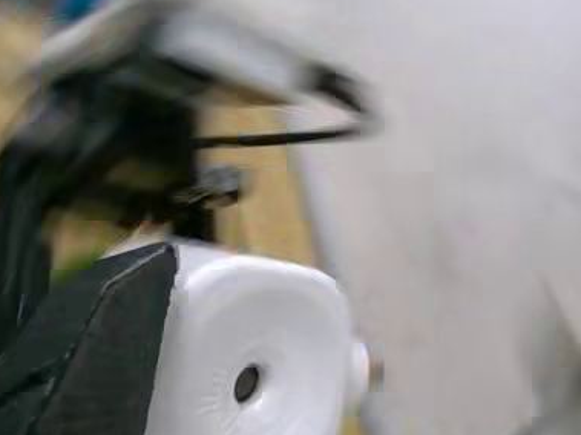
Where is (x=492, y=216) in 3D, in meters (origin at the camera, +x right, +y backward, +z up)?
(0.108, -0.315, 0.000)

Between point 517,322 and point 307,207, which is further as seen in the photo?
point 307,207

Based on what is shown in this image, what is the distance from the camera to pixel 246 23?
0.450ft

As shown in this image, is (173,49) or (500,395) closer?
(173,49)

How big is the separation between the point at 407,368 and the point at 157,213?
227mm

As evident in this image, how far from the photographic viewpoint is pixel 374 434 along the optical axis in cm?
38.2

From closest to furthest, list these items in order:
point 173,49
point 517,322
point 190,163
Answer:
point 173,49 → point 190,163 → point 517,322

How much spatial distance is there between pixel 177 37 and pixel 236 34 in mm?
14

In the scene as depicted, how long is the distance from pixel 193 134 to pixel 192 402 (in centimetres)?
9.1

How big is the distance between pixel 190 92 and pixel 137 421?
0.09 m

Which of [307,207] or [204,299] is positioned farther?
[307,207]

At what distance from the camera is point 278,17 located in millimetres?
140

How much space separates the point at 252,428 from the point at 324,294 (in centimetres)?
3.0

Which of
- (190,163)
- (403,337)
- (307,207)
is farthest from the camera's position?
(307,207)

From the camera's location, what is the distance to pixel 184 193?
0.19 m

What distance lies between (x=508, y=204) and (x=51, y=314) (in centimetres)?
26.9

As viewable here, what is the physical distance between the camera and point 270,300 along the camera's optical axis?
0.385ft

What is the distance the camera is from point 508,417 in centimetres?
28.2

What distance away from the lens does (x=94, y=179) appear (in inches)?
6.90

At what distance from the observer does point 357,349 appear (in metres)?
0.15

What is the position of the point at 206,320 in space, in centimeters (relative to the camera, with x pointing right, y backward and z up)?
(-1.5, -10.7, -1.8)

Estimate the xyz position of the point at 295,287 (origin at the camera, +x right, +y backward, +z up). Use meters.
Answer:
(0.001, -0.121, -0.014)

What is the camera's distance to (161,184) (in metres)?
0.18
